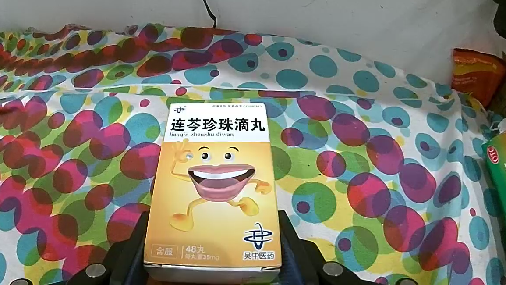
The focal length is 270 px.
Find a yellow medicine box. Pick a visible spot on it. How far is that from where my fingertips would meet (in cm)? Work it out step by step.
Where the fingertips would meet: at (215, 223), depth ≈ 12.9 cm
Yellow medicine box: at (214, 189), depth ≈ 10.7 cm
Forward = object depth − fingertip depth = 10.7 − 12.9 = -2.2 cm
Right of the fingertips ≈ -0.1 cm
Down from the fingertips ≈ -2.1 cm
Distance = √(forward² + right² + down²) = √((-2.2)² + (-0.1)² + (-2.1)²) = 3.0 cm
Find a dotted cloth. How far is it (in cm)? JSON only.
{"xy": [38, 158], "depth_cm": 16.1}
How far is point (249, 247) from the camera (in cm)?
9.2
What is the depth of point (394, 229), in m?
0.117
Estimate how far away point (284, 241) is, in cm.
9.3
